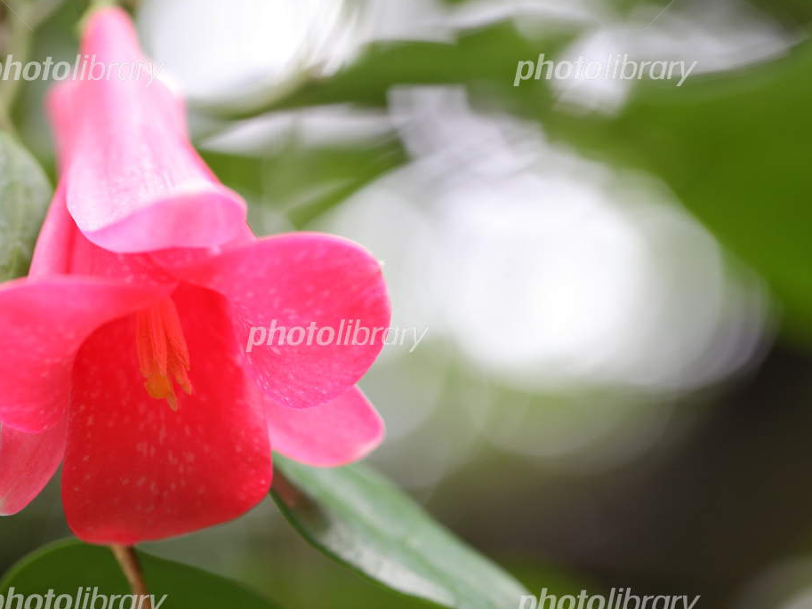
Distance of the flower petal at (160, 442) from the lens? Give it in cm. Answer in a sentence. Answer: In this image, the depth of the flower petal at (160, 442) is roughly 18.4 cm.
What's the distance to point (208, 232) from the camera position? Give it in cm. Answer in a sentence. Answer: The z-distance from the camera to point (208, 232) is 16.5 cm.
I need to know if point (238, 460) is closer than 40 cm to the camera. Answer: yes
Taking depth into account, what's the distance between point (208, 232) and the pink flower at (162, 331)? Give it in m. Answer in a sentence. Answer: The real-world distance between point (208, 232) and the pink flower at (162, 331) is approximately 0.023 m.
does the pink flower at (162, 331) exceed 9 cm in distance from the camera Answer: yes
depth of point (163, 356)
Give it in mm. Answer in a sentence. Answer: Relative to the camera, point (163, 356) sits at a depth of 180 mm.
